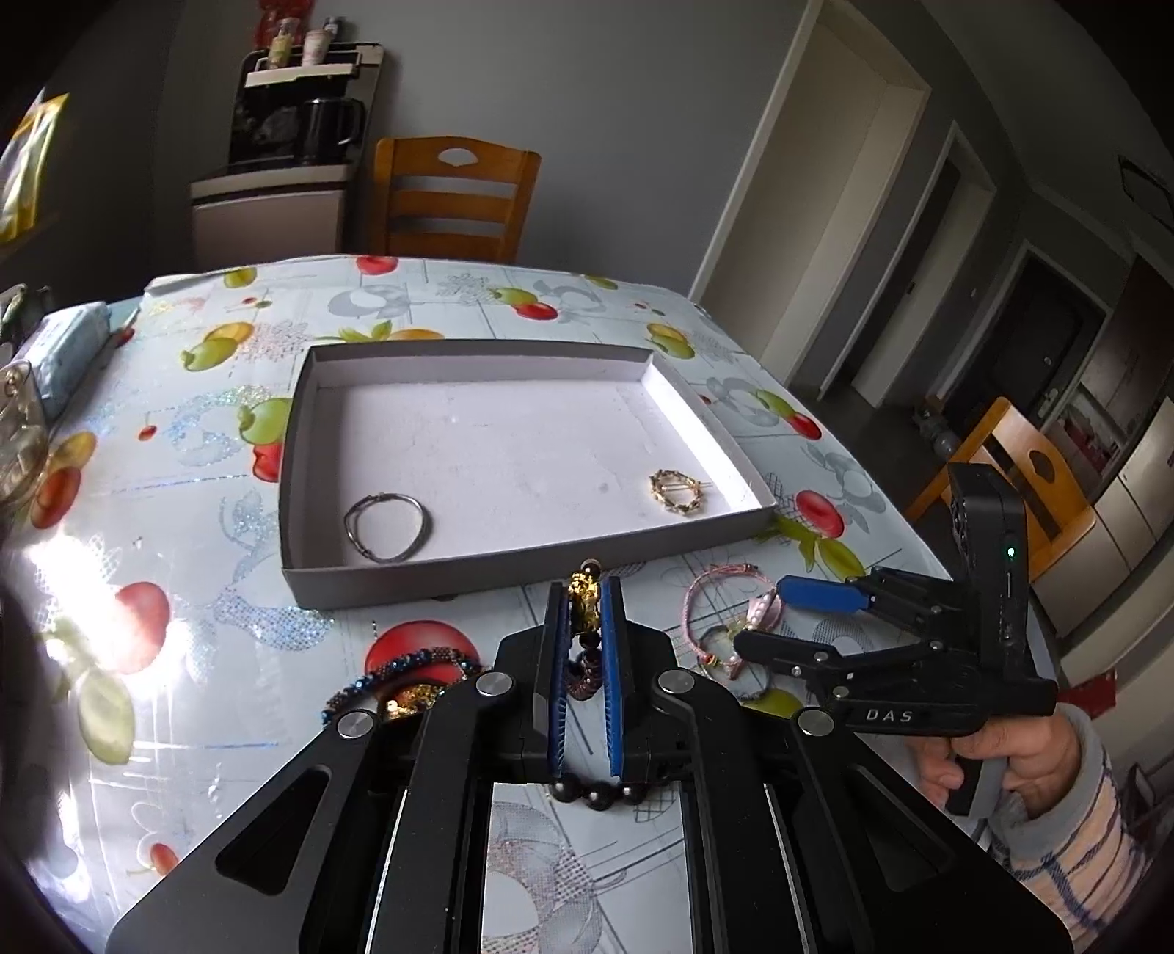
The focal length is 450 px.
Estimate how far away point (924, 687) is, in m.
0.135
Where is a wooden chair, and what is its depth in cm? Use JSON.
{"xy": [452, 199], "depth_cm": 94.3}
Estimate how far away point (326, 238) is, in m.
0.792
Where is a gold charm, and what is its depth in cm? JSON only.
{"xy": [585, 593], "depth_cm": 12.4}
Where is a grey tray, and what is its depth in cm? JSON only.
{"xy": [514, 569], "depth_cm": 21.9}
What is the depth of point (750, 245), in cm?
179.9
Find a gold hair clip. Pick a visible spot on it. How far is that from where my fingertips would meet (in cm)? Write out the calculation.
Where the fingertips would meet: pixel (586, 602), depth ≈ 13.1 cm
Gold hair clip: pixel (677, 490), depth ≈ 31.6 cm
Forward = object depth - fingertip depth = 31.6 - 13.1 = 18.5 cm
Right of the fingertips ≈ 6.4 cm
Down from the fingertips ≈ -3.1 cm
Straight-line distance = sqrt(forward^2 + right^2 + down^2) = sqrt(18.5^2 + 6.4^2 + (-3.1)^2) = 19.8 cm
